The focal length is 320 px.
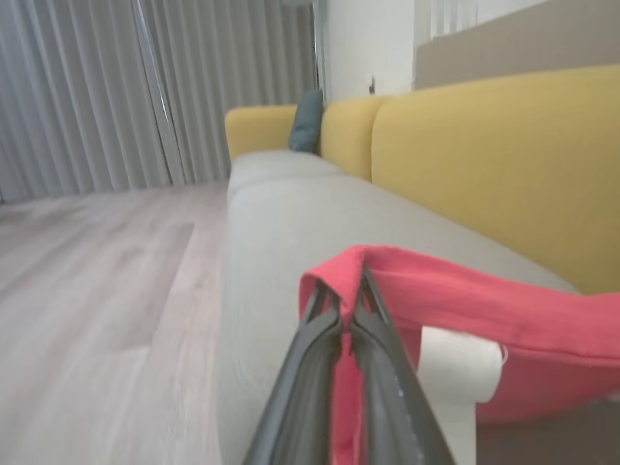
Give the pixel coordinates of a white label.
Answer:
(457, 371)

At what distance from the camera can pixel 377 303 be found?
83 mm

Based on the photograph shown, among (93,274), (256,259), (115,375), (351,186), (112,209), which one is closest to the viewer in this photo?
(256,259)

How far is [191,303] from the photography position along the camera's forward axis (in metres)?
1.162

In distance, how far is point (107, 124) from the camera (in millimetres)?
3142

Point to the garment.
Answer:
(511, 316)

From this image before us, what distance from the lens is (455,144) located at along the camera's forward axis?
2.655 ft

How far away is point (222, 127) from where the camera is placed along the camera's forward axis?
3342mm

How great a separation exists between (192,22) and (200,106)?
0.719m

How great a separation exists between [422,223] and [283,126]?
1972mm

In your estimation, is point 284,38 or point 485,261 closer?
point 485,261

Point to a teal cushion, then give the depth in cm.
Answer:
[307, 121], 217.7 cm

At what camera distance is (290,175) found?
137.2cm

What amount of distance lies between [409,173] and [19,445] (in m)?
1.233

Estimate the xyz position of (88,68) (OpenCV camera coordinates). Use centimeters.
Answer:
(-195.5, -145.1, 297.5)

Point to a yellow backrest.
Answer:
(575, 167)

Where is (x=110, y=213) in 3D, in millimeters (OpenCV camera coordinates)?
(-1486, -140, 2502)

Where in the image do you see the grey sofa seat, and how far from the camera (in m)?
(291, 219), 0.786 m

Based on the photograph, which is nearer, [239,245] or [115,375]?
[239,245]

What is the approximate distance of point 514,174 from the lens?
62.0 centimetres

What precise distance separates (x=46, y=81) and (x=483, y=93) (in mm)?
3663

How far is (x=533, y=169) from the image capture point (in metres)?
0.575
